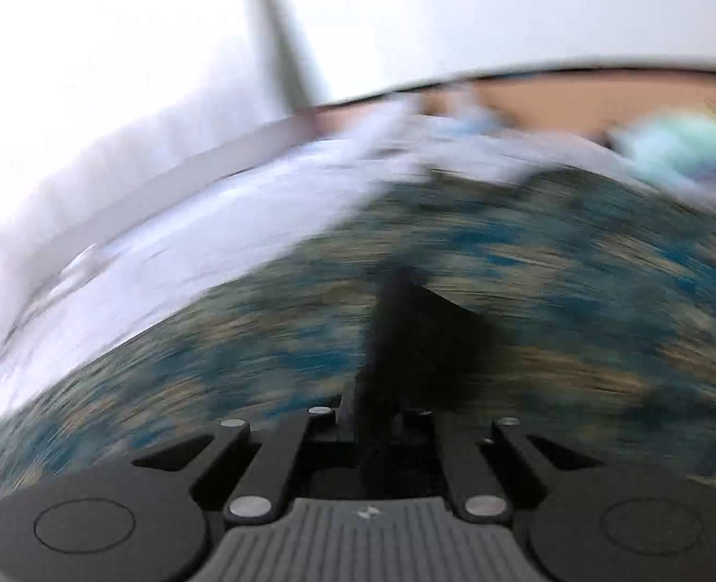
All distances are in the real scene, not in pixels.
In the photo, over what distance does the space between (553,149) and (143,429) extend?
0.688 m

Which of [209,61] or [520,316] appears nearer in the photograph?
[520,316]

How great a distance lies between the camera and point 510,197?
1.478 feet

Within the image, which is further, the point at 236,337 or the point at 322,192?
the point at 322,192

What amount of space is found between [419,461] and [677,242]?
1.110 ft

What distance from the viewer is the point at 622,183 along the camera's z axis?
1.267 ft

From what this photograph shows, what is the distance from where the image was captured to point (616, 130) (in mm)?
606

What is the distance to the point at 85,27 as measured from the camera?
1087mm

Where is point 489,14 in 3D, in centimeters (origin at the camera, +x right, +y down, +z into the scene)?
(27.3, -59.3, 68.6)

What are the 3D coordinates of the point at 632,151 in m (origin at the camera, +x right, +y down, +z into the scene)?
(0.358, -0.185, 0.420)

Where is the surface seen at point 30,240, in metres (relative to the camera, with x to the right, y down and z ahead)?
(-1.321, -0.208, 1.229)

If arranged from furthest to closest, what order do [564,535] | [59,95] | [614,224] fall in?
[59,95] > [614,224] > [564,535]

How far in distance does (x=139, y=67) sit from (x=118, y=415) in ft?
4.897

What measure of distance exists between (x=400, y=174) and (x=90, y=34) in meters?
1.508

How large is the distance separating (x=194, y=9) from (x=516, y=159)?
1.506 meters

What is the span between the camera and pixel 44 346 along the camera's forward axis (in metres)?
0.689

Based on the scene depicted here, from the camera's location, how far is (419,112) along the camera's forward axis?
1026 millimetres

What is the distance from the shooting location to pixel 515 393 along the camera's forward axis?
23.7 cm

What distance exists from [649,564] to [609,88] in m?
0.793

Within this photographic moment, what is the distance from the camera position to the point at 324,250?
53.5 cm

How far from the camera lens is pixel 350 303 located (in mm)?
402

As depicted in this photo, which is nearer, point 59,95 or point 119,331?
point 119,331

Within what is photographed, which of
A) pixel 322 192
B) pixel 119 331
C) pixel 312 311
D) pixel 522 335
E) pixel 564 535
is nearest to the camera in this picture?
pixel 564 535
